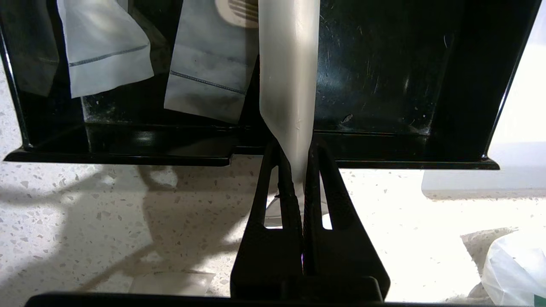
**Question:** What distance separates the long white sachet near (290, 85) from the camera? Tell me briefly.
**Answer:** Approximately 4.3 inches.

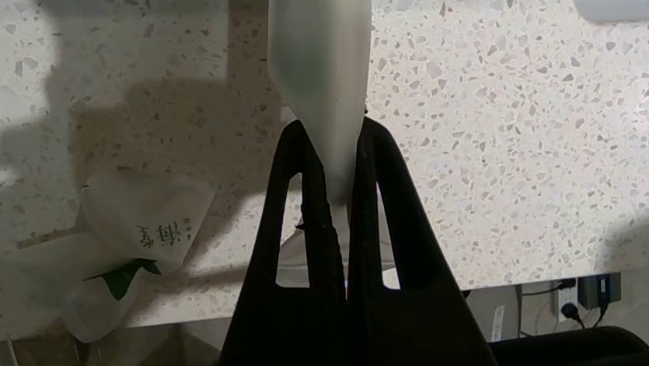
**Question:** What distance separates the held packet near (320, 10) from the camera? Tell me briefly.
**Answer:** Approximately 4.2 inches.

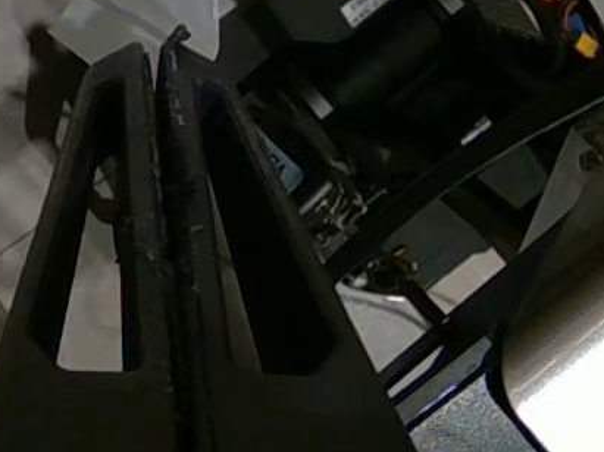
**Question:** What distance separates the spot at (363, 62) from the camera? Tell me briefly.
**Answer:** Approximately 36.8 inches.

